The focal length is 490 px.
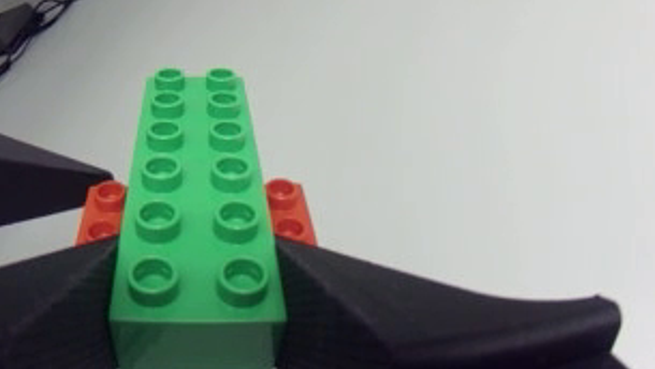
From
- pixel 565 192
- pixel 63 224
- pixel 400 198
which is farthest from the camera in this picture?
pixel 63 224

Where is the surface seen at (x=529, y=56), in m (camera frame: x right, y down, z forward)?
(0.169, -0.095, 0.366)

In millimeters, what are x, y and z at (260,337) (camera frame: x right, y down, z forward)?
(-12, 29, 90)

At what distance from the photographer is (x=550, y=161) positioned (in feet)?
1.030

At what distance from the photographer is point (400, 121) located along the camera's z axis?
1.259ft

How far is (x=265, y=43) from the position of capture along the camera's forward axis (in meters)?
0.510

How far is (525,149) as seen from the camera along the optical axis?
32.7cm

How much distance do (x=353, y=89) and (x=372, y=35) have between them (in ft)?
0.219

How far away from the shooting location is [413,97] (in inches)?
15.42

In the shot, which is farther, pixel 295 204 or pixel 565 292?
pixel 565 292

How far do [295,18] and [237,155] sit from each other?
431 mm

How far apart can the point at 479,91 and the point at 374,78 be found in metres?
0.097

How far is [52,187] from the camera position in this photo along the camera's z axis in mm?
144

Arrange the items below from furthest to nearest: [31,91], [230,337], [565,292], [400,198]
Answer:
[31,91], [400,198], [565,292], [230,337]

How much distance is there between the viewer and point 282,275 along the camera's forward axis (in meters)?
0.094

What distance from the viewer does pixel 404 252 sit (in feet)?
1.061

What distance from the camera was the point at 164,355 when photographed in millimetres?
88

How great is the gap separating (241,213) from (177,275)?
2.4 cm

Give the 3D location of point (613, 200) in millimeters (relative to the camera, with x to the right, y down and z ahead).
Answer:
(188, 17, 280)

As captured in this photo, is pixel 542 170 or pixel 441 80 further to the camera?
pixel 441 80

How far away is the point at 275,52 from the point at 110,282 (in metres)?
0.437

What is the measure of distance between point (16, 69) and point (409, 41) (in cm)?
79.1

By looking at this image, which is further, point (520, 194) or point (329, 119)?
point (329, 119)
